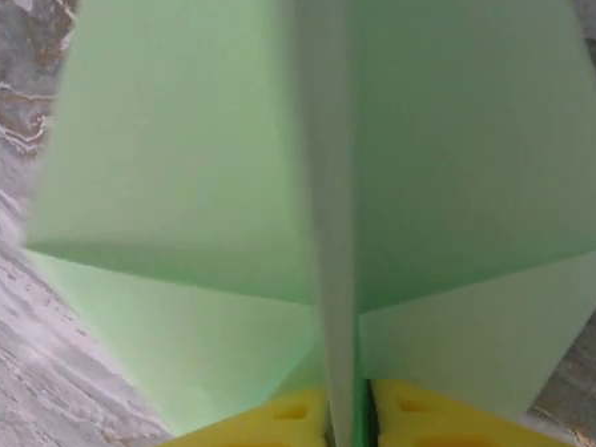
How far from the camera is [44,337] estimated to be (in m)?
0.159

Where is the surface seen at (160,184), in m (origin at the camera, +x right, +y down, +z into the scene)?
(-0.027, -0.008, 0.105)

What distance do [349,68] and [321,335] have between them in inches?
1.91

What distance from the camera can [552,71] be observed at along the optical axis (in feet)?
0.244

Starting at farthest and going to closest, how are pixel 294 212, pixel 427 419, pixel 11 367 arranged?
1. pixel 11 367
2. pixel 294 212
3. pixel 427 419

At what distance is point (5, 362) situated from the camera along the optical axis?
0.174m

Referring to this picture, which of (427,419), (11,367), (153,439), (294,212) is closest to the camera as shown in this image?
(427,419)

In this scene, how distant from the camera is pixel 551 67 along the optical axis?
0.074m

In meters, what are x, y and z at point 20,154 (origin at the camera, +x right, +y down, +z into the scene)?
(-0.071, -0.018, 0.140)

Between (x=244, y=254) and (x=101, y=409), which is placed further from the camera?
(x=101, y=409)

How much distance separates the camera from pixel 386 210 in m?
0.089

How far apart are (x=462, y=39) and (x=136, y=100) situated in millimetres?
63

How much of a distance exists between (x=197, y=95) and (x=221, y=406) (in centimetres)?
6.8

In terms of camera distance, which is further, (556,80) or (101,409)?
(101,409)

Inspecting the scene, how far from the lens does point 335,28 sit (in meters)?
0.085

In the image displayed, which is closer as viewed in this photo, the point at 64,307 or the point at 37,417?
the point at 64,307

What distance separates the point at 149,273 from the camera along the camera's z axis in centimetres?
10.9

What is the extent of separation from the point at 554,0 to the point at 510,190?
2.9 centimetres

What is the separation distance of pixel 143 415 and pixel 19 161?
75 millimetres

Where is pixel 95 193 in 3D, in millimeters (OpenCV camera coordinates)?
(-42, -6, 112)

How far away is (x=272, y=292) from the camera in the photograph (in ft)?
0.327

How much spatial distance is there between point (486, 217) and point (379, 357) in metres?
0.033

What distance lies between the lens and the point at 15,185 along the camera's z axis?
14.5 cm
